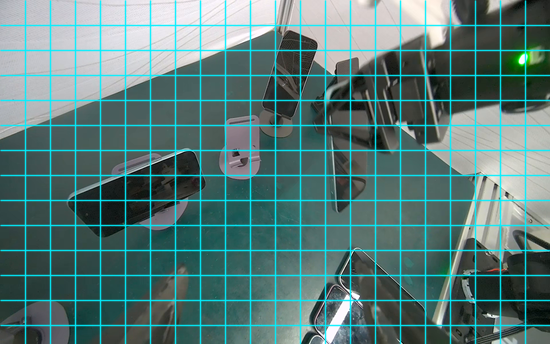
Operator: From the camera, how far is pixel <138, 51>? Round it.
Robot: About 0.42 m.
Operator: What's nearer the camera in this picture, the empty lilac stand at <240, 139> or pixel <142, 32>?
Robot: The empty lilac stand at <240, 139>.
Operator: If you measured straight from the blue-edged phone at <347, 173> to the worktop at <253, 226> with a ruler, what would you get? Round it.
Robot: About 0.19 m.
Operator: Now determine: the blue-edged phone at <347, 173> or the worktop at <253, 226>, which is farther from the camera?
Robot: The worktop.
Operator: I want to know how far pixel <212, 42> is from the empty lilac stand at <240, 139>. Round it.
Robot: About 0.37 m.
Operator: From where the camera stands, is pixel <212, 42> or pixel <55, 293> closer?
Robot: Pixel <55, 293>.
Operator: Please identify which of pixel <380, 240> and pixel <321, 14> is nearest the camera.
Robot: Pixel <380, 240>.
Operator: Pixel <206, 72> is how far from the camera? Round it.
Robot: About 0.50 m.
